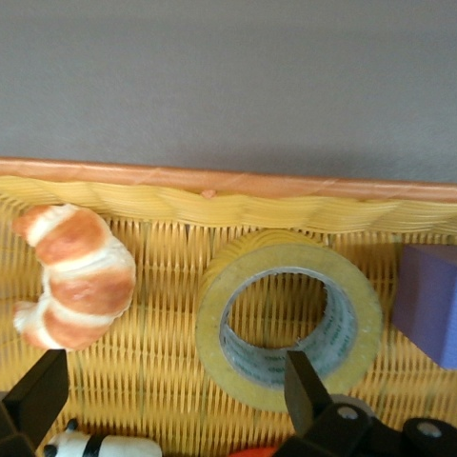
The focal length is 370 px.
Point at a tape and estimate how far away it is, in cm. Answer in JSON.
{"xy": [341, 347], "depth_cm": 23.2}
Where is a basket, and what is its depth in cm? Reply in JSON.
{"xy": [142, 383], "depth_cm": 28.3}
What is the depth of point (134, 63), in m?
0.250
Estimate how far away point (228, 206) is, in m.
0.224
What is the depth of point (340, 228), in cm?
24.9
